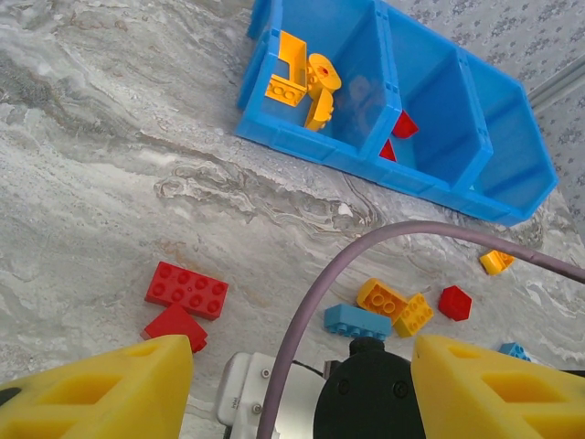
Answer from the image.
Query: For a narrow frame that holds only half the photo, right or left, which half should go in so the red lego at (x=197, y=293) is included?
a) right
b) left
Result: b
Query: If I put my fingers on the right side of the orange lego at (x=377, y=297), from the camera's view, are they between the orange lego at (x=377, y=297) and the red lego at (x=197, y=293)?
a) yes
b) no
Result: b
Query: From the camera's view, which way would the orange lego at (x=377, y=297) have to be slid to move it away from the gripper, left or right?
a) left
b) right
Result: b
